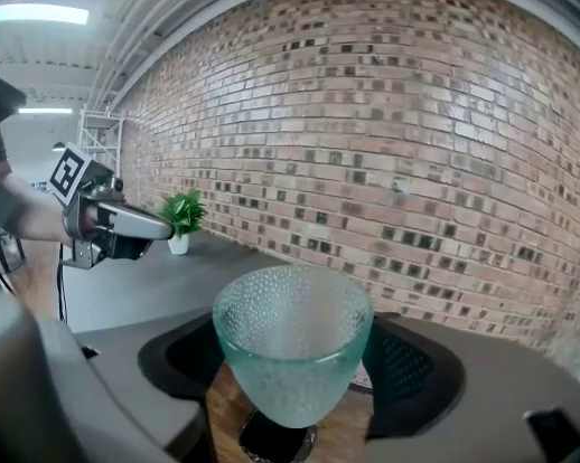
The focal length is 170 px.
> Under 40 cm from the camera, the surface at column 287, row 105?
No
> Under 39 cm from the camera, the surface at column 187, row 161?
No
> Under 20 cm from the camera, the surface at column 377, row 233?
No
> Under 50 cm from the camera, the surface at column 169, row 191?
No
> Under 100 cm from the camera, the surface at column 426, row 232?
Yes
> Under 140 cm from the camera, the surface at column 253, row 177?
Yes
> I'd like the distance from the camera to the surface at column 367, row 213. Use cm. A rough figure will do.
58 cm
